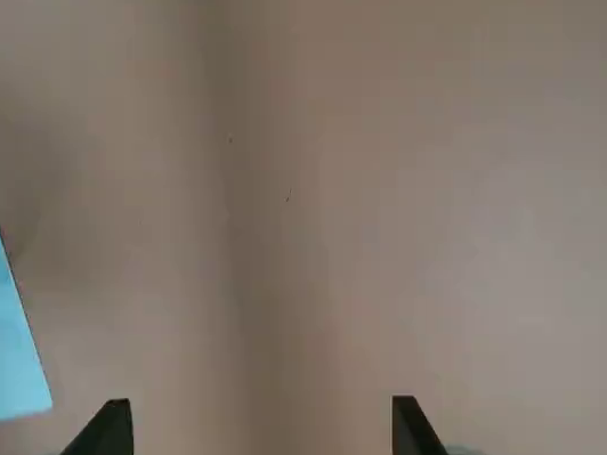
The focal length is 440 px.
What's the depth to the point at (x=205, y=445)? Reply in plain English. 58.5 cm, roughly.
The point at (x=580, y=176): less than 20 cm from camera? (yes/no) No.
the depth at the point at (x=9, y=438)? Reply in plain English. Maybe 58.2 cm.
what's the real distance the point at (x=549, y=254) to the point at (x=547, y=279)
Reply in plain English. It comes to 3.3 cm.
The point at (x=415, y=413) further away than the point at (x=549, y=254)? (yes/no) No.
